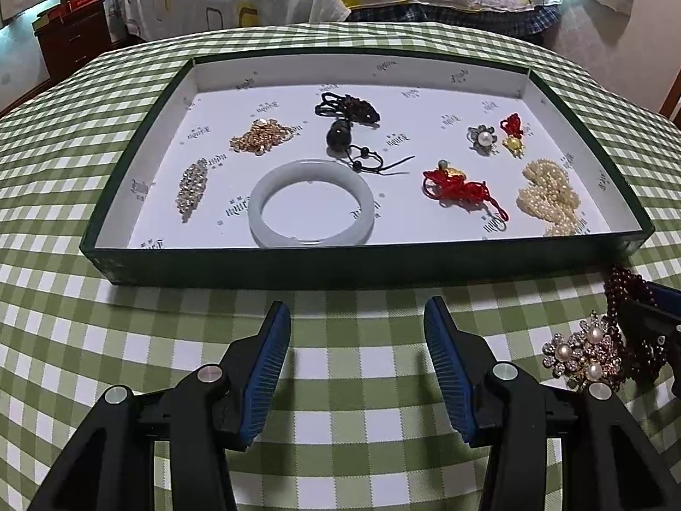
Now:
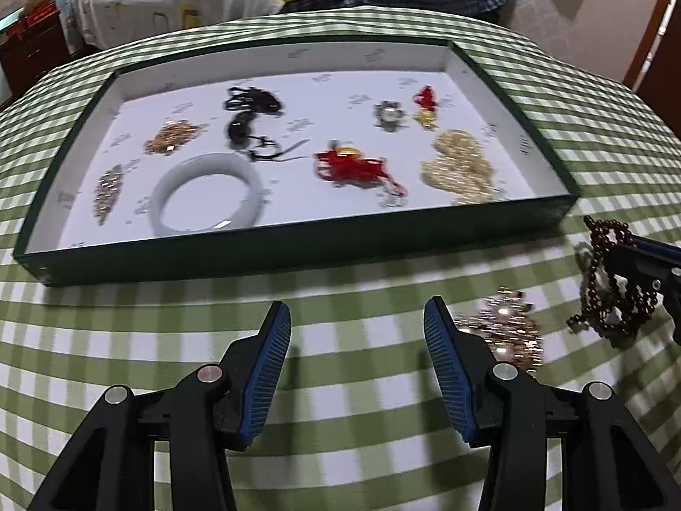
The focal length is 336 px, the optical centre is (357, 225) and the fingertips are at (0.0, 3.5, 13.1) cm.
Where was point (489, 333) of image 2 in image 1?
[581, 352]
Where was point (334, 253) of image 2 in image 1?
[449, 274]
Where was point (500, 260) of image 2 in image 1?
[584, 287]
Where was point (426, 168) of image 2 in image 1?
[523, 196]
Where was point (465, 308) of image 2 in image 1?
[561, 330]
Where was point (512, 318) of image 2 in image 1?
[601, 339]
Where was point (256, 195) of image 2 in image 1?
[369, 208]
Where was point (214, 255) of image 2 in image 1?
[328, 270]
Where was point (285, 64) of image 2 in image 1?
[371, 75]
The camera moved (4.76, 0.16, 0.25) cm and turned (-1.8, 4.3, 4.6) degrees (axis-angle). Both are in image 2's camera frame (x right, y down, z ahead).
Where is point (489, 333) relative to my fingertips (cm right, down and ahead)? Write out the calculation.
Match in image 1: (581, 352)
Lens distortion: too large to triangulate
Depth by eye ~ 13.8 cm
Right of the camera ~ 6.0 cm
Down from the camera ~ 4.9 cm
From the fingertips = (right, down, depth) - fingertips = (6.0, 4.9, 13.8) - (0.0, 3.5, 13.1) = (6.0, 1.4, 0.7) cm
Would closing now pinch that exact spot? no
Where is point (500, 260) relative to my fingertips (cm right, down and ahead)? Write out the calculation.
Match in image 1: (584, 287)
Lens distortion: too large to triangulate
Depth by eye ~ 17.6 cm
Right of the camera ~ 8.0 cm
Down from the camera ~ 2.0 cm
From the fingertips = (right, down, depth) - fingertips = (8.0, 2.0, 17.6) - (0.0, 3.5, 13.1) = (8.0, -1.5, 4.5) cm
Would closing now pinch that exact spot? no
